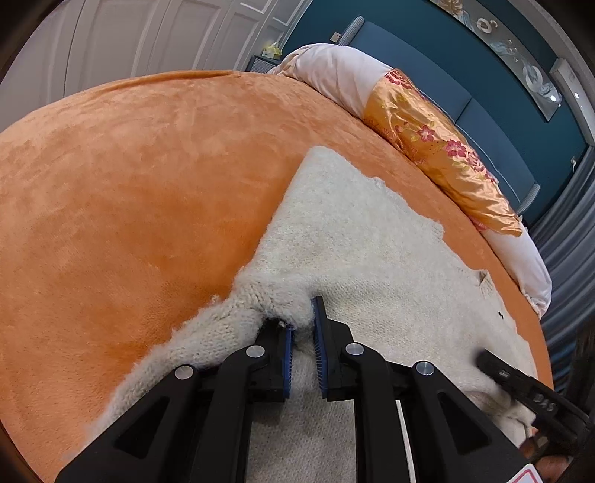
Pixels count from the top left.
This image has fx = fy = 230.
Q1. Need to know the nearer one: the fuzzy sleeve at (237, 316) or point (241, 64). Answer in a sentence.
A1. Of the fuzzy sleeve at (237, 316) and point (241, 64), the camera is closer to the fuzzy sleeve at (237, 316).

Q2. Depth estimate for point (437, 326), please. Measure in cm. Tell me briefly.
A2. In this image, the depth of point (437, 326) is roughly 15.4cm.

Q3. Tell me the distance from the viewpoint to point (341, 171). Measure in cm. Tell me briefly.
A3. Looking through the camera, point (341, 171) is about 20.1cm away.

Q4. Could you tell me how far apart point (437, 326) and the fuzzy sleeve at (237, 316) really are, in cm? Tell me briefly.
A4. From point (437, 326) to the fuzzy sleeve at (237, 316) it is 15.9cm.

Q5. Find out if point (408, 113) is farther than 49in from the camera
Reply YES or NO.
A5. NO

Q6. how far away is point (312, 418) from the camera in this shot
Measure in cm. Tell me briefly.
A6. Point (312, 418) has a depth from the camera of 7.9cm.

